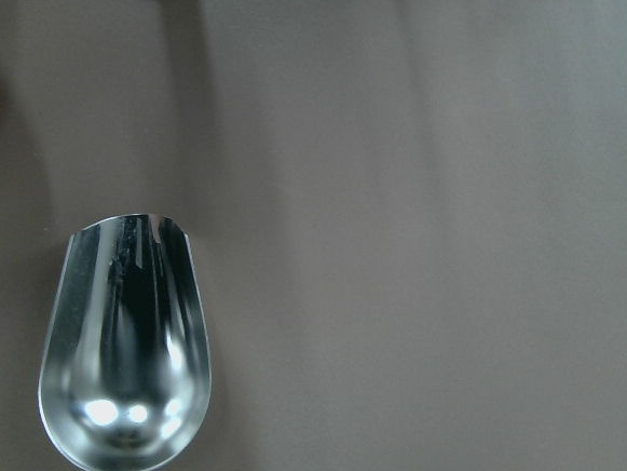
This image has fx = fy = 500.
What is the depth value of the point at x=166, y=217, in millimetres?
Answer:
I'd estimate 308mm.
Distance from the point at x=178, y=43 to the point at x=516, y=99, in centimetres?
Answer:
Around 21.7cm.
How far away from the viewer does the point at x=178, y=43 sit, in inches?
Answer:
The camera is 12.3in from the point at x=178, y=43.
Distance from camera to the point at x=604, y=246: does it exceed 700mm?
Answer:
no
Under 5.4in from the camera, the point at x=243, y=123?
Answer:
no
